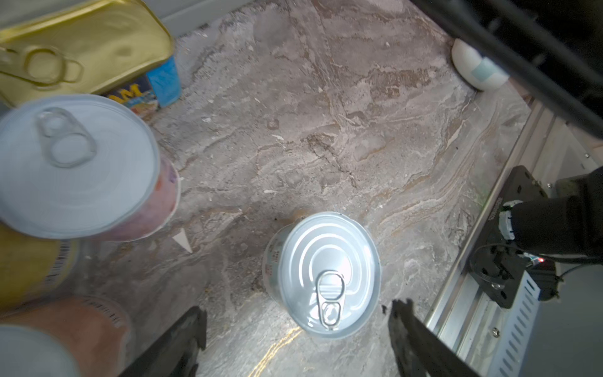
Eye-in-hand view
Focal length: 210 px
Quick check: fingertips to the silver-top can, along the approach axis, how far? ~4 cm.
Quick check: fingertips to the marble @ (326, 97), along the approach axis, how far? ~21 cm.
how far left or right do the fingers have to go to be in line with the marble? Right: 4 cm.
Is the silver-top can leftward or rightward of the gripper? Right.
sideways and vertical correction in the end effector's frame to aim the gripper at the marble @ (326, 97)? Right: 4 cm, then up: 7 cm.
